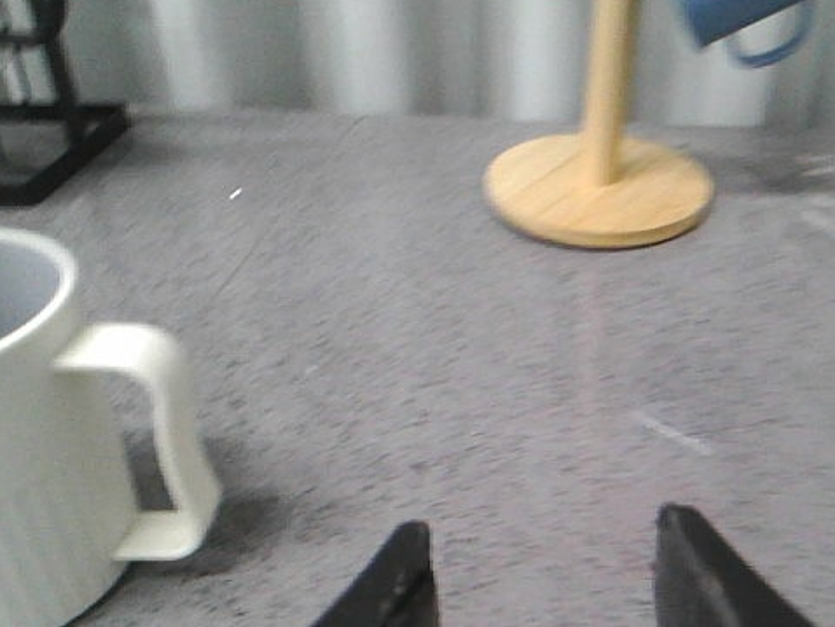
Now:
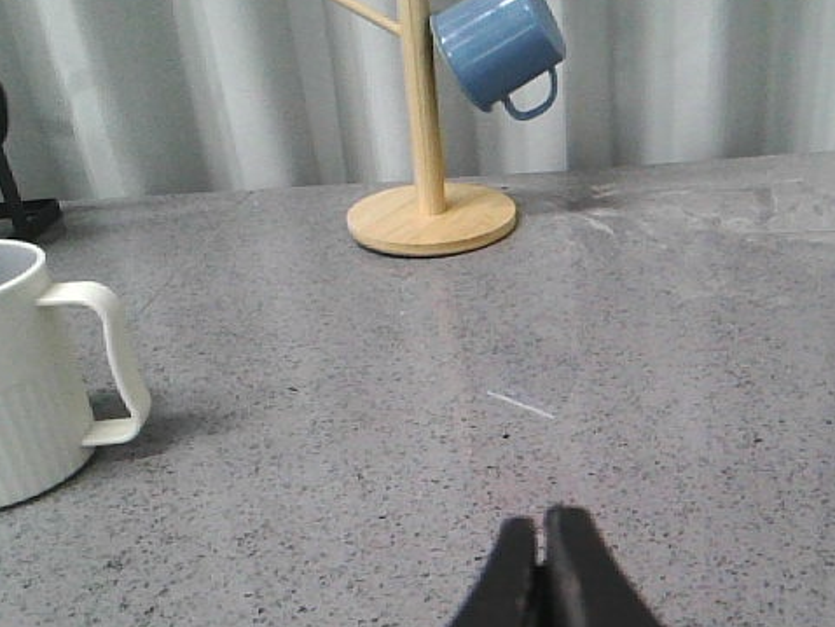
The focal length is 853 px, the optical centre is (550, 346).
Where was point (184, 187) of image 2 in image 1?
[280, 98]
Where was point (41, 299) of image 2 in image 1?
[59, 359]
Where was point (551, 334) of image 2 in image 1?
[787, 414]
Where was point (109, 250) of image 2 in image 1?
[183, 187]
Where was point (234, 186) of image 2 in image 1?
[342, 106]
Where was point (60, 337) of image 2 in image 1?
[87, 411]
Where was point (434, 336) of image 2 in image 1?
[614, 392]
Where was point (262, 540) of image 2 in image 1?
out of view
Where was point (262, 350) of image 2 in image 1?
[376, 383]
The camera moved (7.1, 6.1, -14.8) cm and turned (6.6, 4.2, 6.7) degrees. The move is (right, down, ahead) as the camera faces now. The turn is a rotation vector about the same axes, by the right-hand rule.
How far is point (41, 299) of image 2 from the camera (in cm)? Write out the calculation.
Same point in image 1: (59, 359)
Lens distortion: small
Without the rotation = (59, 359) rotated by (-6.6, -4.2, -6.7) degrees = (-24, 525)
Disparity in y = 525 - 299 = 226 px
Pixels from centre = 525 - 346 = 179 px
Depth = (focal length * move down - pixels from centre * move ahead) / disparity = (853 * 6.1 - 179 * (-14.8)) / 226 = (5203.3 - (-2649.2)) / 226 = 7852.5 / 226 = 34.7 cm
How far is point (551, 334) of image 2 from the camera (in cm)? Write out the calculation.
Same point in image 1: (787, 414)
Lens distortion: small
Without the rotation = (787, 414) rotated by (-6.6, -4.2, -6.7) degrees = (736, 487)
Disparity in x = 736 - 551 = 185 px
Pixels from centre = 736 - 550 = 186 px
Depth = (focal length * move right - pixels from centre * move ahead) / disparity = (853 * 7.1 - 186 * (-14.8)) / 185 = (6056.3 - (-2752.8)) / 185 = 8809.1 / 185 = 47.6 cm
